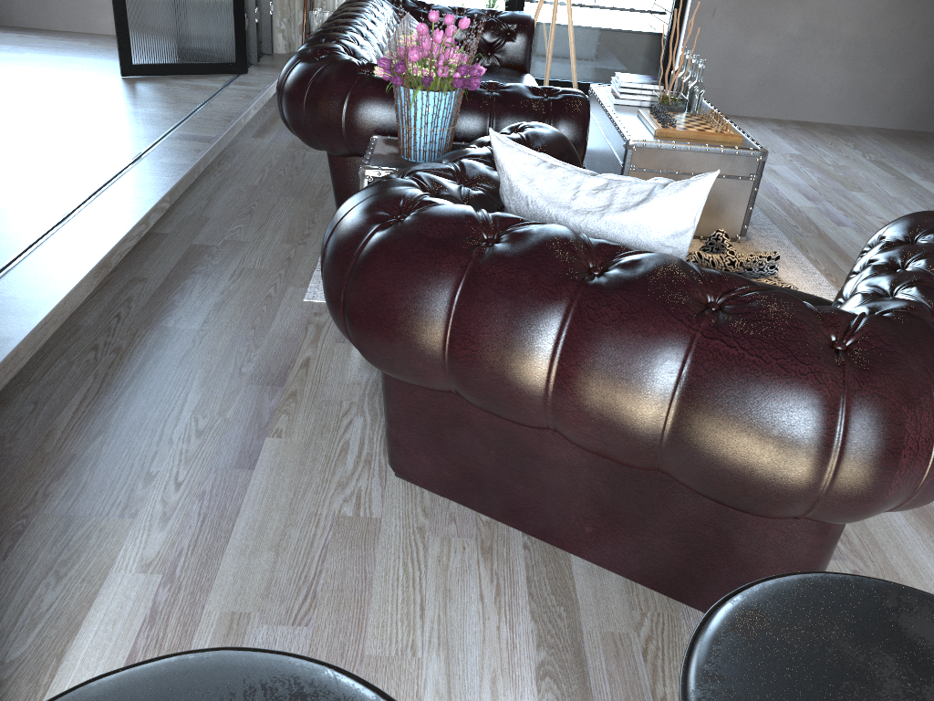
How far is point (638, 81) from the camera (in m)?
4.463
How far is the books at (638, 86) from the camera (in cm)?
449.2
